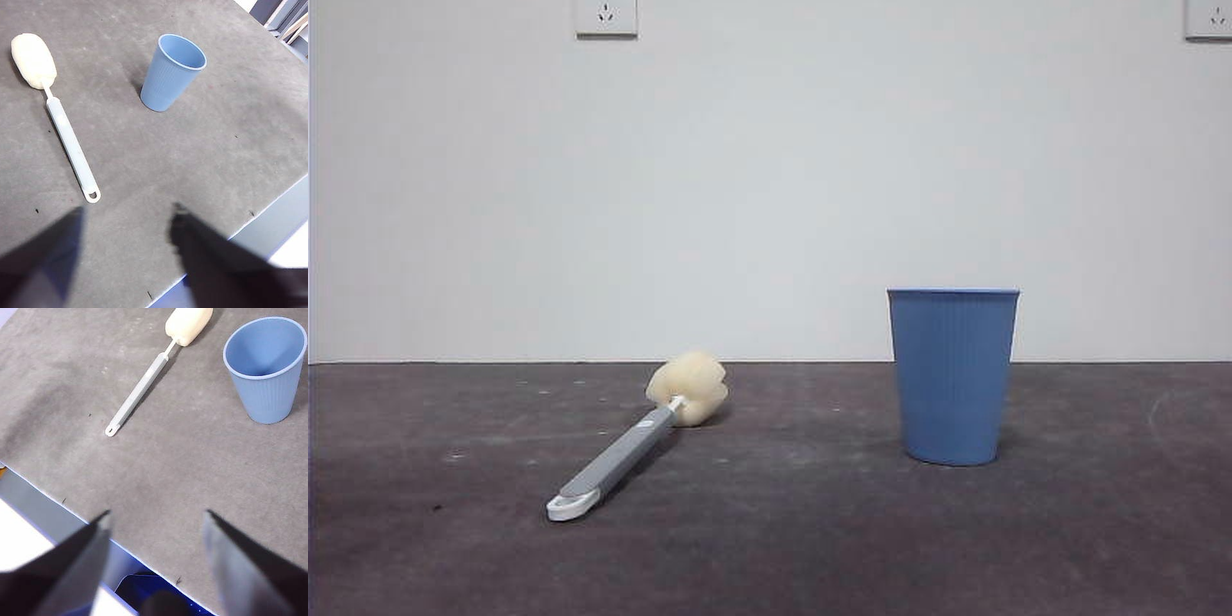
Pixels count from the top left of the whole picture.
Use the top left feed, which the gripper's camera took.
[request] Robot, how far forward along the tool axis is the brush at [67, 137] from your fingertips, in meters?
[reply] 0.260 meters or so.
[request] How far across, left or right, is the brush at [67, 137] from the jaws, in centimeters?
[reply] Something like 8.2 centimeters to the left.
